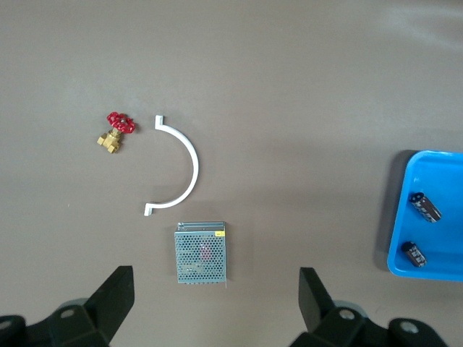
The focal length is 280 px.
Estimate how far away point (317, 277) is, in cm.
13.4
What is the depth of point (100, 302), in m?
0.115
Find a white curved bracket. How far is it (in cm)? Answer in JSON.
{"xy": [158, 123], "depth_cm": 52.1}
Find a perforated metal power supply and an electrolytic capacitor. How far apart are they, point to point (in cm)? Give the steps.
Perforated metal power supply: pixel (200, 240), depth: about 54.8 cm
Electrolytic capacitor: pixel (418, 200), depth: about 55.6 cm
Gap in the image plane: about 44.2 cm
Depth gap = 55.6 - 54.8 = 0.8 cm
Distance = sqrt(gap in the image plane^2 + depth gap^2) = sqrt(44.2^2 + 0.8^2) = 44.2 cm
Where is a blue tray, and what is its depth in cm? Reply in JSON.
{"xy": [432, 173], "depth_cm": 56.8}
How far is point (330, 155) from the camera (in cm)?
56.2
